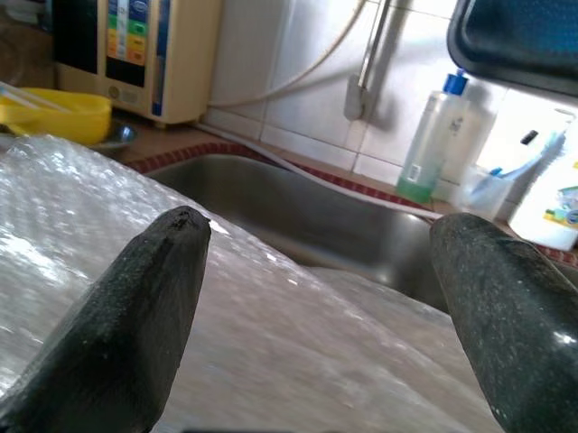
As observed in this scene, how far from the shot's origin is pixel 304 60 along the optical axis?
0.648 metres

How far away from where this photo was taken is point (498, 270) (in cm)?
7.2

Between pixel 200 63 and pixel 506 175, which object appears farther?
pixel 200 63

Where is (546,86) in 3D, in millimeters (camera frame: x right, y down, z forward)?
(371, -179, 518)

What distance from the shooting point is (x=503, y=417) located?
0.068 m

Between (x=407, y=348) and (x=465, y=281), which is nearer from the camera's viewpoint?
(x=465, y=281)

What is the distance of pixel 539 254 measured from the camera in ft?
0.240

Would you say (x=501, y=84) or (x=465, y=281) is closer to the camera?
(x=465, y=281)

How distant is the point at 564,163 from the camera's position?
520 mm

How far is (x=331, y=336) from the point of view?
0.209 m

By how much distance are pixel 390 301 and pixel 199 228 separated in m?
0.202

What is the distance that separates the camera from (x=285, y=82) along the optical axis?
2.187ft

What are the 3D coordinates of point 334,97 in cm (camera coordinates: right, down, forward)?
(8.0, -20.4, 65.3)

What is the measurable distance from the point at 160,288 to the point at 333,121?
2.085 ft

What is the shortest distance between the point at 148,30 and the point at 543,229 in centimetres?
66.9

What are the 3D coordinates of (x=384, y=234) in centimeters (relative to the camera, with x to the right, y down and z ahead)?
(15.6, 4.0, 59.8)

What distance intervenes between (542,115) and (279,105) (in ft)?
1.440

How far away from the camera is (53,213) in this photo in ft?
0.837

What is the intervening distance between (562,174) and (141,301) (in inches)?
24.71

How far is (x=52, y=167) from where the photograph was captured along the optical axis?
307 mm

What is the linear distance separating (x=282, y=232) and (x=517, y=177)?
0.386 m

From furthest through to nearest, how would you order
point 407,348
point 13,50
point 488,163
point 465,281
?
point 488,163 → point 13,50 → point 407,348 → point 465,281

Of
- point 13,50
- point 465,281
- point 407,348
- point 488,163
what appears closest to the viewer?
point 465,281
